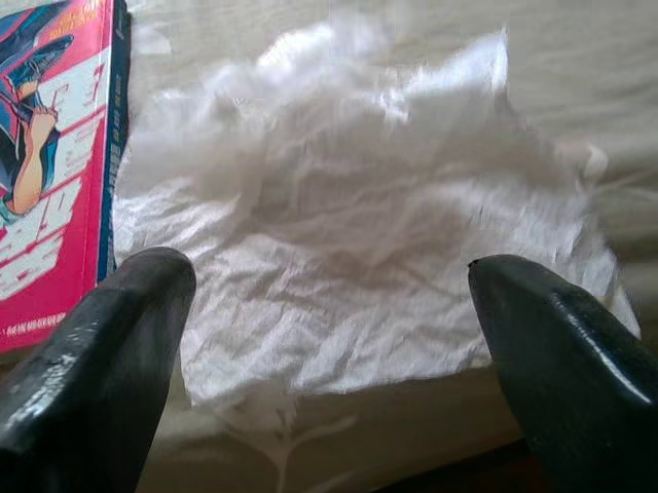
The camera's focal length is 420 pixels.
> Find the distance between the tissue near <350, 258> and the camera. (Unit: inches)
6.7
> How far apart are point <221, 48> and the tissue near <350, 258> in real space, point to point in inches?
5.9
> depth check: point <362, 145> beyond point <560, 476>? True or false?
true
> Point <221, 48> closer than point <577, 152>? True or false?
false
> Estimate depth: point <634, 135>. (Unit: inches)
7.4
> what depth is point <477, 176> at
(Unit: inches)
6.9
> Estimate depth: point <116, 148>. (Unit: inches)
7.8
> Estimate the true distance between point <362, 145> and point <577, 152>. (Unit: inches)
3.8
